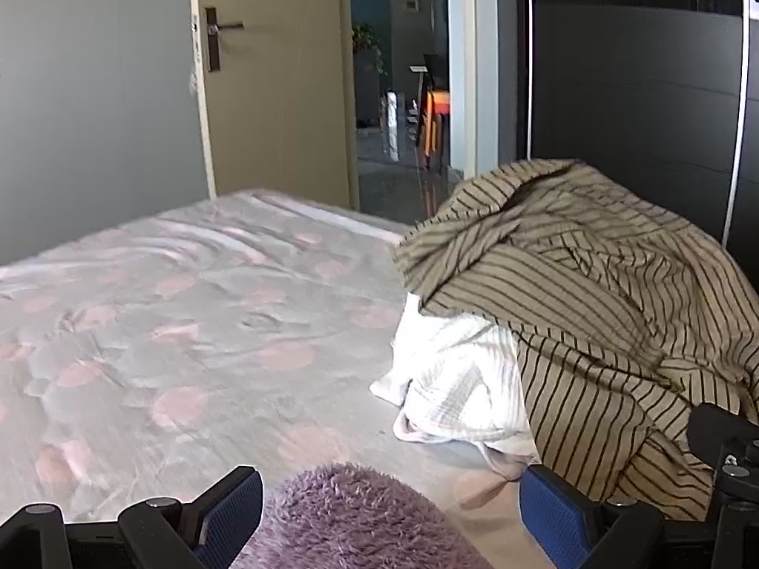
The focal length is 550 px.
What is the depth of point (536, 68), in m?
1.717
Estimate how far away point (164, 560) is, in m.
0.075
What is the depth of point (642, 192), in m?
1.610
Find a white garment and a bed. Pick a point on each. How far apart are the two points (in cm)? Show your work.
White garment: pixel (458, 380), depth ≈ 48.9 cm
Bed: pixel (95, 354), depth ≈ 68.9 cm
Gap in the image plane ≈ 47.8 cm
Depth gap = 68.9 − 48.9 = 20.0 cm
Straight-line distance = √(gap in the image plane² + depth gap²) = √(47.8² + 20.0²) = 51.8 cm
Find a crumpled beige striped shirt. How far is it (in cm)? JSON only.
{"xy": [599, 309], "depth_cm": 45.6}
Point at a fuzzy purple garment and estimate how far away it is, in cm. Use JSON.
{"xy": [369, 554], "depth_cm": 20.0}
